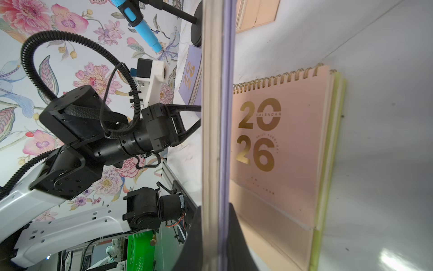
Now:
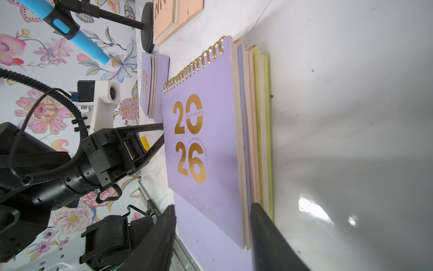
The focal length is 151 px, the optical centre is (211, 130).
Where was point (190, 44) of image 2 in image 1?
[251, 50]
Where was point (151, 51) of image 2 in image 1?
[199, 46]
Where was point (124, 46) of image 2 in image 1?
[167, 34]
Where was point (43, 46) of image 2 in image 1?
[101, 27]
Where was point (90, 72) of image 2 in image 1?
[136, 55]
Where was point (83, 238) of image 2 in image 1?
[125, 200]
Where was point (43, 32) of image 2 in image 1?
[103, 14]
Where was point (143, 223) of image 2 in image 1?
[172, 200]
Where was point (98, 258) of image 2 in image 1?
[136, 219]
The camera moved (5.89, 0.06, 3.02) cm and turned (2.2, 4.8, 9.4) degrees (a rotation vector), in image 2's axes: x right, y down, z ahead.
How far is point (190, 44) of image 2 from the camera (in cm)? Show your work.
In image 1: (251, 50)
Lens distortion: small, but non-square pixels can throw off triangulation
Estimated depth ≈ 23.7 cm
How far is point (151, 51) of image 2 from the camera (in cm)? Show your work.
In image 1: (199, 46)
Lens distortion: small, but non-square pixels can throw off triangulation
Estimated depth ≈ 41.8 cm
